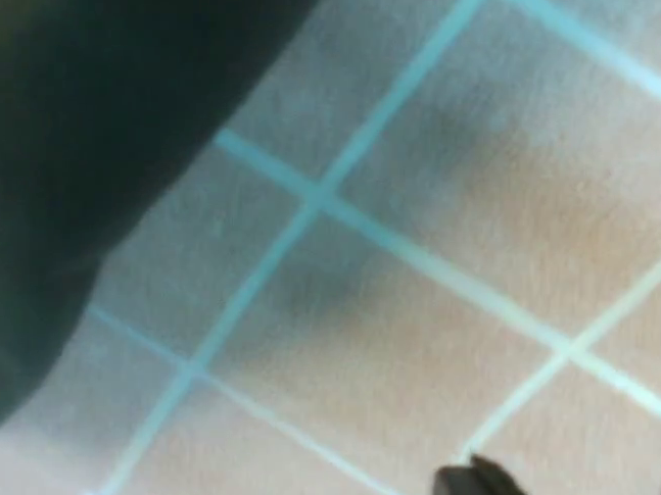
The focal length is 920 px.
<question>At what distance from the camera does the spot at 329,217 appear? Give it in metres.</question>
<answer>0.146 m</answer>
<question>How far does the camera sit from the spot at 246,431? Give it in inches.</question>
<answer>6.7 in</answer>
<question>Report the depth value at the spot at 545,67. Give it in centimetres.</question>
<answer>13.1 cm</answer>
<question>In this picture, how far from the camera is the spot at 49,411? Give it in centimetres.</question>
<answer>17.3 cm</answer>
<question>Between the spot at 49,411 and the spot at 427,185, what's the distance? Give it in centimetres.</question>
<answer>8.6 cm</answer>
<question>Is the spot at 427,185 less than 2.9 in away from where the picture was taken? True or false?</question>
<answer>false</answer>
